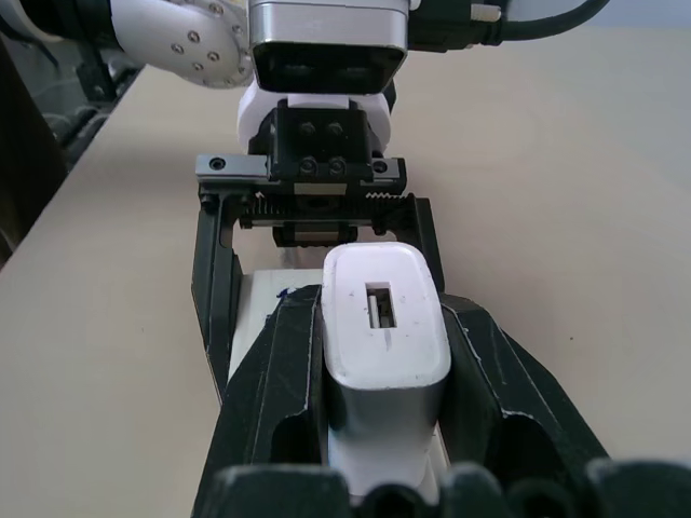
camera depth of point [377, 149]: 17 centimeters
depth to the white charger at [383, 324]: 8 centimeters
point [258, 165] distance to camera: 15 centimeters
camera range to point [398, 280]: 9 centimeters
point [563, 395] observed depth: 6 centimeters
